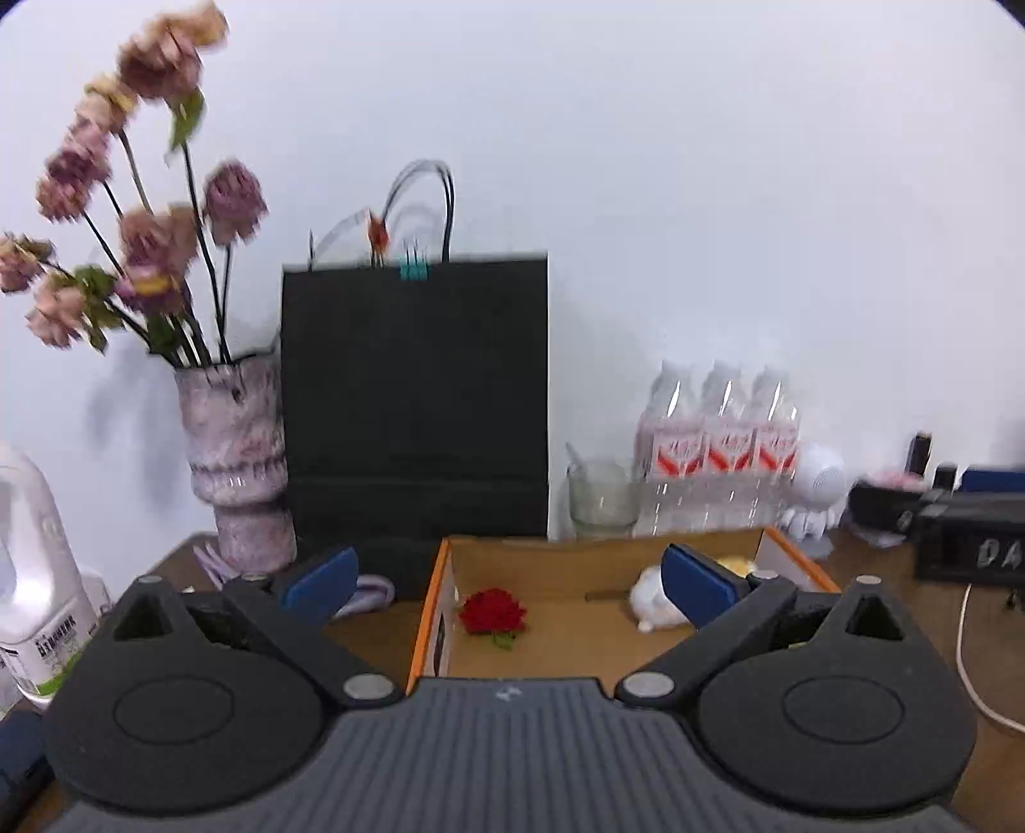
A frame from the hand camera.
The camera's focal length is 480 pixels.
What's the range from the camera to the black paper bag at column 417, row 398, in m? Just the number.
0.412
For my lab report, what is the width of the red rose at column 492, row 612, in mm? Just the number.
58
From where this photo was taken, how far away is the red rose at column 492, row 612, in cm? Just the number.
39.0
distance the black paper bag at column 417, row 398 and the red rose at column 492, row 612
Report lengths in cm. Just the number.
19.7
